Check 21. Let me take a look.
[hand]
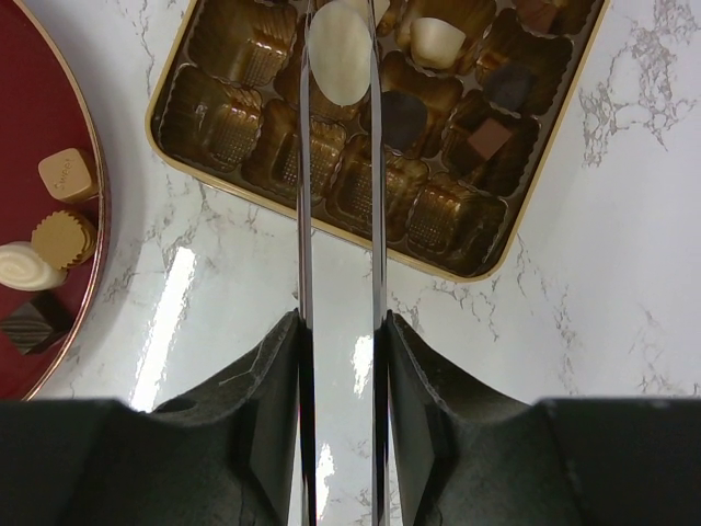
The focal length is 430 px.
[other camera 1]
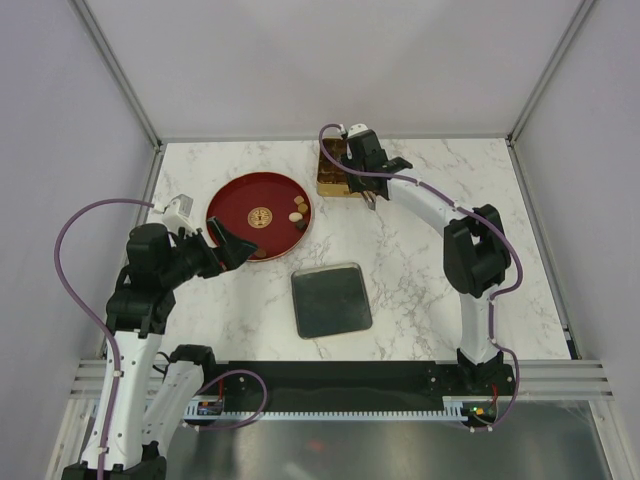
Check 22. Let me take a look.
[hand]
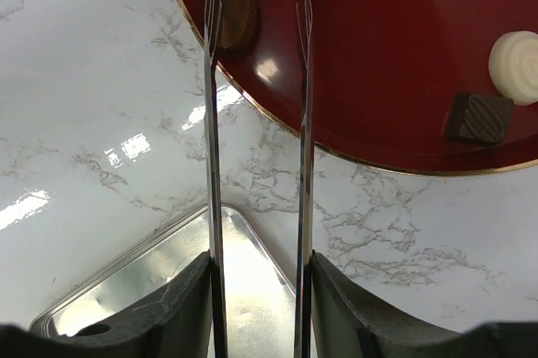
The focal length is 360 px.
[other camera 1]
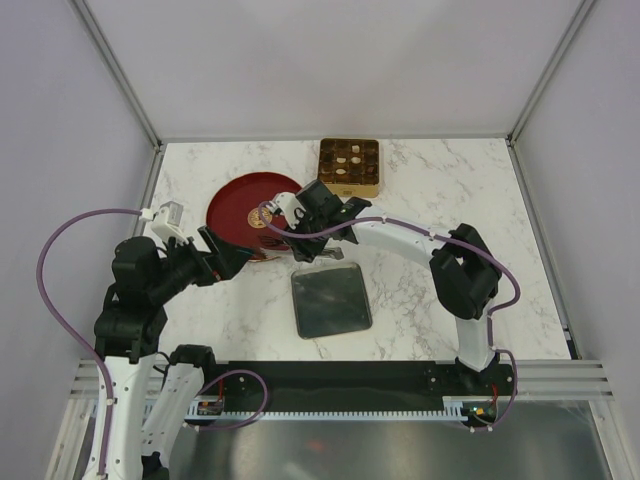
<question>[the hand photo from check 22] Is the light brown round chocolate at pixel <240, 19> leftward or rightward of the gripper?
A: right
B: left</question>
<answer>B: left</answer>
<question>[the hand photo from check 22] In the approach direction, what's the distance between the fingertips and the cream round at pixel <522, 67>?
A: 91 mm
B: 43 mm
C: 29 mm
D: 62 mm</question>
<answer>A: 91 mm</answer>
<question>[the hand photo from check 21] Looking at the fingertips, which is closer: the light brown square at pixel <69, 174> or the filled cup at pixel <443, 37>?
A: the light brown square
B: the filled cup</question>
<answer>B: the filled cup</answer>
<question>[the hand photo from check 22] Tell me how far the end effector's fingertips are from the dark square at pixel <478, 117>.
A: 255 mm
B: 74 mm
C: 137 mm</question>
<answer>C: 137 mm</answer>
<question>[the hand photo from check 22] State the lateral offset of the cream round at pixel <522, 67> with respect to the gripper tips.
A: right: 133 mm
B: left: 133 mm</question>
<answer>A: right: 133 mm</answer>
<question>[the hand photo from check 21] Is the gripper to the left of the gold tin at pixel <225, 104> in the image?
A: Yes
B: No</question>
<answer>B: No</answer>
